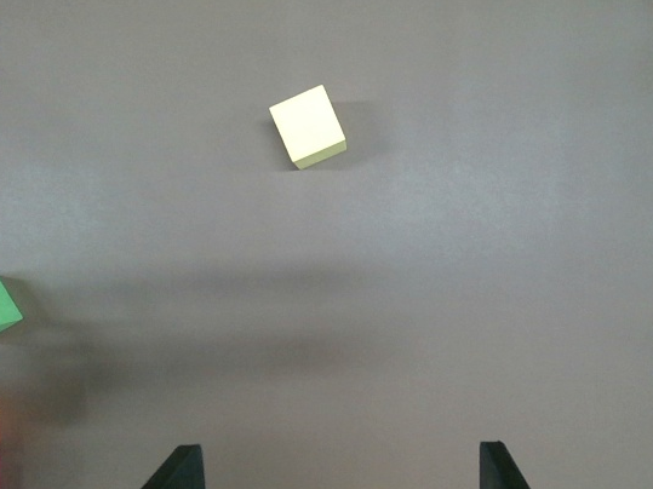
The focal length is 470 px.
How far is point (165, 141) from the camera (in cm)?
54.2
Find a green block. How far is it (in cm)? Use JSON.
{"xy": [0, 311], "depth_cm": 53.3}
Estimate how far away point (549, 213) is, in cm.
55.2
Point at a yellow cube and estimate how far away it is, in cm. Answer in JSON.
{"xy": [304, 118], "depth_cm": 48.2}
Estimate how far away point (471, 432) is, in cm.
57.8
